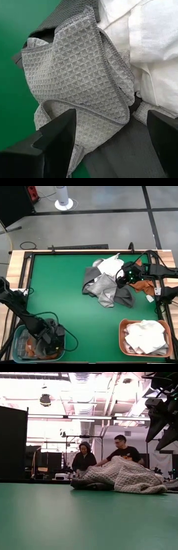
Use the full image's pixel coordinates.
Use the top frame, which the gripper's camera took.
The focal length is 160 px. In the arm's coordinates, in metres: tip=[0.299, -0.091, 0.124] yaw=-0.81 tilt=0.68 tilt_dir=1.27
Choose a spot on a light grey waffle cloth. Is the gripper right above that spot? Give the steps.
Light grey waffle cloth: pixel (77, 72)
Where the gripper would land: (136, 120)
Gap right in the image ≈ -0.051 m
Gap up in the image ≈ 0.052 m
Image right, in the arm's axes = (cos(yaw), sin(yaw)) = (cos(-0.81), sin(-0.81)) = (0.689, -0.724)
Image up, in the arm's axes = (-sin(yaw), cos(yaw)) = (0.724, 0.689)
Move = gap right · image right + gap up · image up = -0.051 · (0.689, -0.724) + 0.052 · (0.724, 0.689) = (0.003, 0.073) m
New position = tip + move = (0.299, -0.091) + (0.003, 0.073) = (0.302, -0.018) m
Distance to move = √(0.003² + 0.073²) = 0.073 m
Lined up (within 0.02 m)? 0.073 ≥ 0.02, so no
